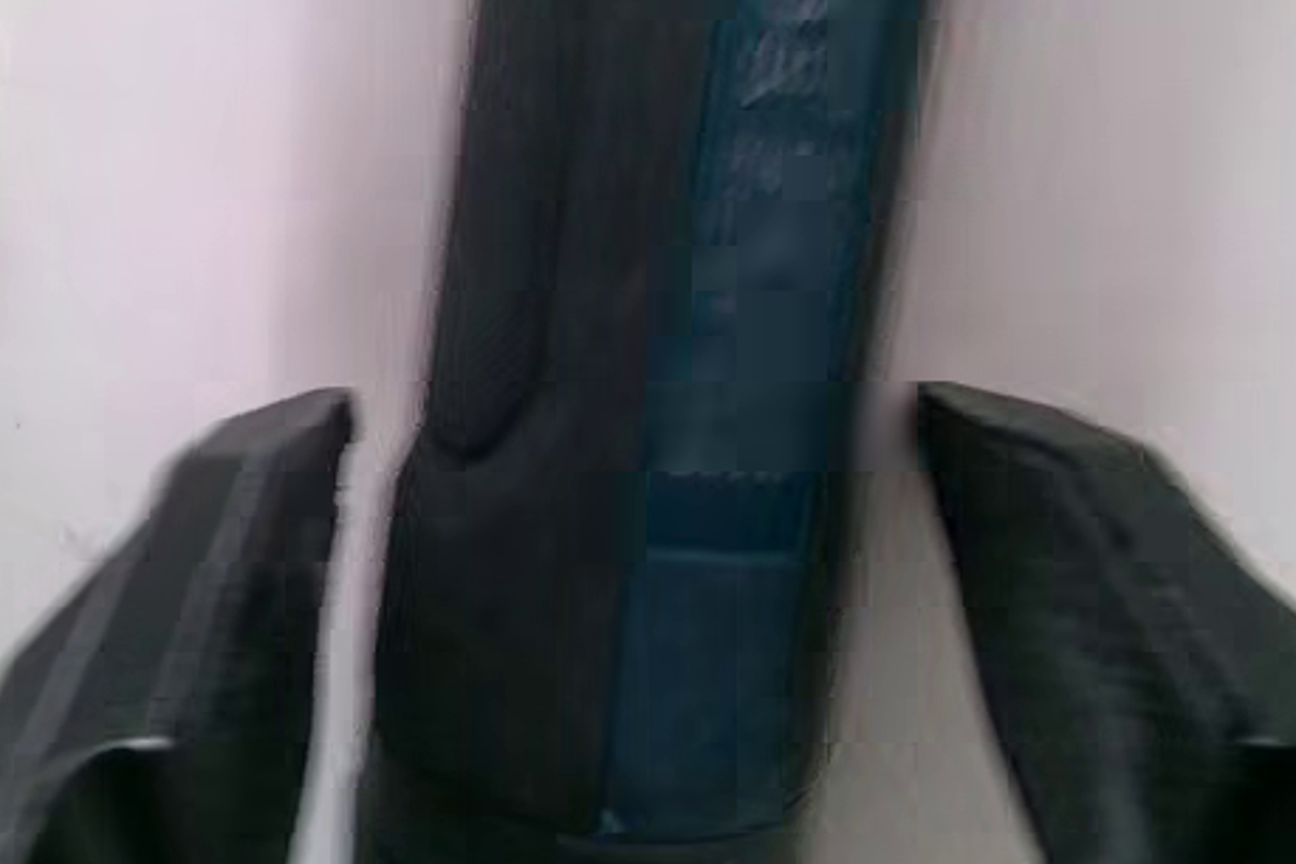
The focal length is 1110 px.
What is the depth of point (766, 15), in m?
0.072
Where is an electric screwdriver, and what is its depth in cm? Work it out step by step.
Pixel: (608, 633)
Edges: (440, 306), (862, 363)
Size in the image = sqrt((862 - 440)^2 + (363 - 306)^2) = 426 px
Physical size: about 3.3 cm
Distance = focal length * physical size / size in the image = 1110 * 3.3 / 426 = 8.6 cm
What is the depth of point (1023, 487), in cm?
8.1
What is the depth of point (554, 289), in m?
0.080
